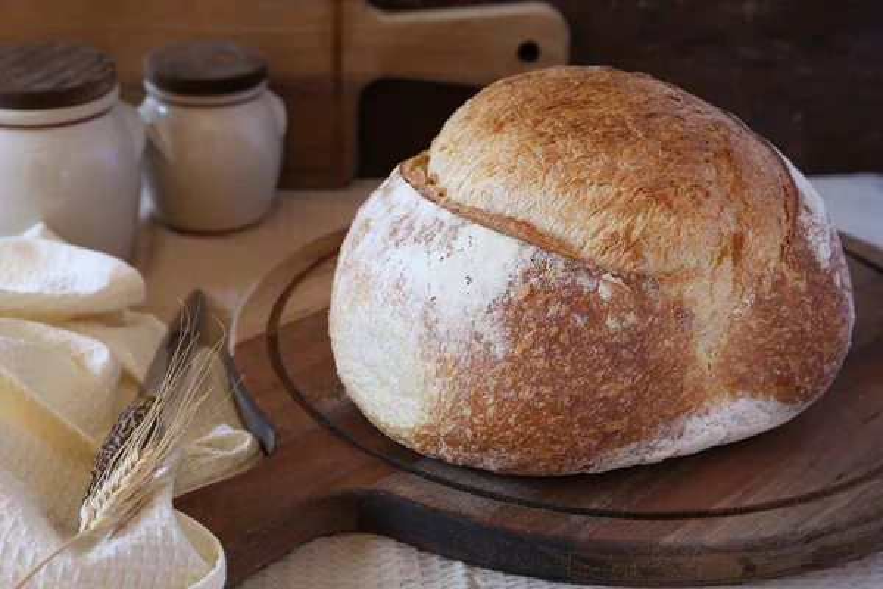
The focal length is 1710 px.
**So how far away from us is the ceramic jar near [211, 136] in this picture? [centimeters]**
About 97.0cm

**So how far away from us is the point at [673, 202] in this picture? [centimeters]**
About 75.1cm

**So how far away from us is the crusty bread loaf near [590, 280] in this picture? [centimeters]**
About 73.7cm

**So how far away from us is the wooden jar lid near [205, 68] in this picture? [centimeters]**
About 96.6cm

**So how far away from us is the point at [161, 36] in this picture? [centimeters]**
About 103.5cm

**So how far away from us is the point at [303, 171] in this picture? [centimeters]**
About 108.6cm

